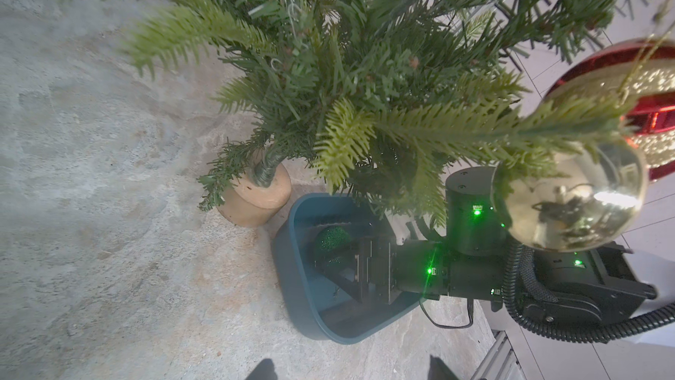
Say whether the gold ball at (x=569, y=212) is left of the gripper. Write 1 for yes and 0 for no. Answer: 0
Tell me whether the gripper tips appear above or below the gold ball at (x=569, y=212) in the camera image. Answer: below
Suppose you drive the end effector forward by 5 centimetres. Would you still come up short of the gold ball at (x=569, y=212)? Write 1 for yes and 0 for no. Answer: 0
